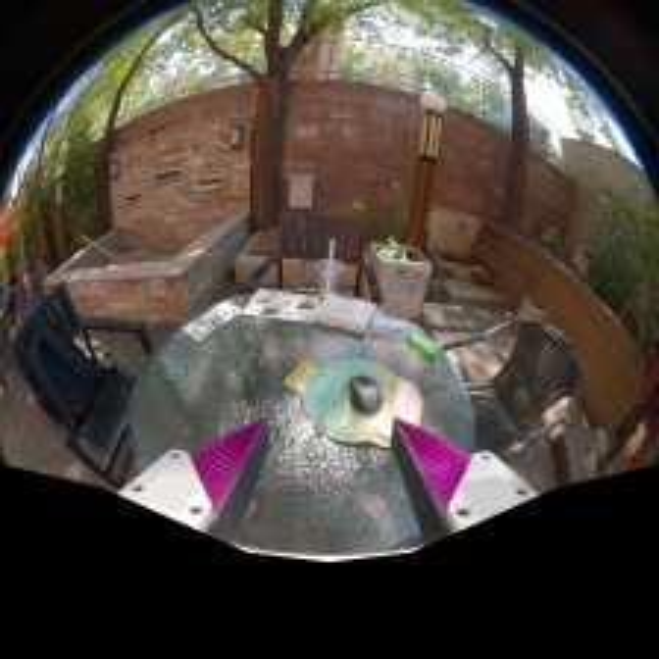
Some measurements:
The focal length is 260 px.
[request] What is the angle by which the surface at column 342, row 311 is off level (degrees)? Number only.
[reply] 3
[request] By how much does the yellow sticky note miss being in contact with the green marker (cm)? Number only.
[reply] 26.0
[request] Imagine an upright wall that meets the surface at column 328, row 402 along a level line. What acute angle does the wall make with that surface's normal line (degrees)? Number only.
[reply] 0
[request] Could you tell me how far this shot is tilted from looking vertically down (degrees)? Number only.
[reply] 53
